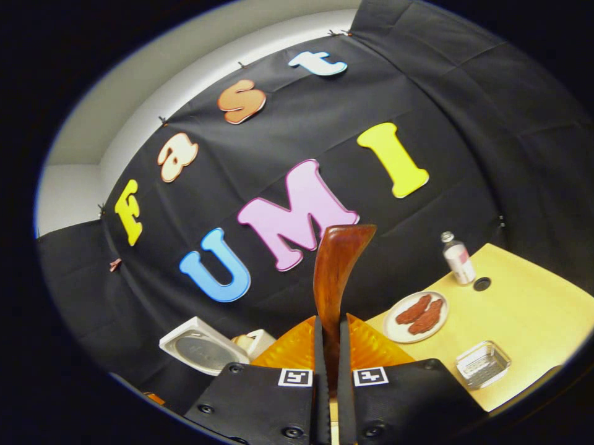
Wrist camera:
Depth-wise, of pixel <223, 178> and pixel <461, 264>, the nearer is pixel <461, 264>.
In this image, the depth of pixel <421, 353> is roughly 11 in.
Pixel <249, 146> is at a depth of 27 in.
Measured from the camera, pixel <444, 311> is 14 in away.
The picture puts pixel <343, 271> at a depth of 4 in.
